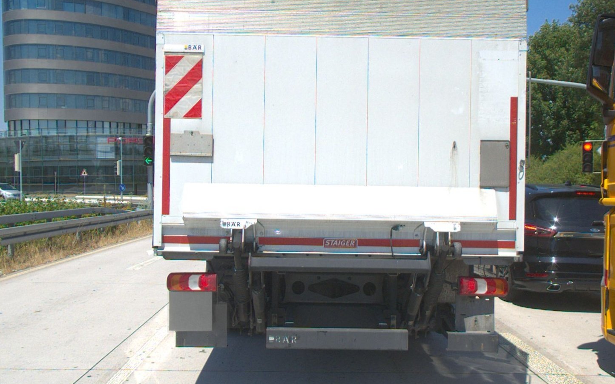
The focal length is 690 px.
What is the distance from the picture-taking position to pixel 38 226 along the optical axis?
14.4m

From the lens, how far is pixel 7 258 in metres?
13.3

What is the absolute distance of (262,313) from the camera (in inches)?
192

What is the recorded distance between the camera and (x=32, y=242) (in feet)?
51.4

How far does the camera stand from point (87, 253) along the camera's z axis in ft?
51.1

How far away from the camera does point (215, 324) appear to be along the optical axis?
4808 mm

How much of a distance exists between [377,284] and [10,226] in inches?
399

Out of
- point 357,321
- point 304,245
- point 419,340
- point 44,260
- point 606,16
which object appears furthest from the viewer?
point 44,260

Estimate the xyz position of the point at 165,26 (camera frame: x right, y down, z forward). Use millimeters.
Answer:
(-954, -1058, 4591)

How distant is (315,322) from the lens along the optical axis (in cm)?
522

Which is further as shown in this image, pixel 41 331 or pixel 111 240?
pixel 111 240

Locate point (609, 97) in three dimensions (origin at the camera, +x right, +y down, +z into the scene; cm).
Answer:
(251, -75, 571)

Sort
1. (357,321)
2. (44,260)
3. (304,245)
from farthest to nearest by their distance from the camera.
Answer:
(44,260) → (357,321) → (304,245)

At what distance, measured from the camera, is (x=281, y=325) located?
16.7ft

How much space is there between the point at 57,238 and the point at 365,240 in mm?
13323

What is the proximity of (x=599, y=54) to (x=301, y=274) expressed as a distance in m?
3.04

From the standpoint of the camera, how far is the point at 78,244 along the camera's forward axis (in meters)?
17.0

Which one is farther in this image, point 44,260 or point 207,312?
point 44,260

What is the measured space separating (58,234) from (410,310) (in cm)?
1225

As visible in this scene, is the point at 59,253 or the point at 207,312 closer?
the point at 207,312

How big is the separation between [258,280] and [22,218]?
357 inches

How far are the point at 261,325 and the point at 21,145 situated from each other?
47645mm

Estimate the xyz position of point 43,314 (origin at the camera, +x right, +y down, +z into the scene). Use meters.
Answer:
(-3.19, 1.40, 8.30)
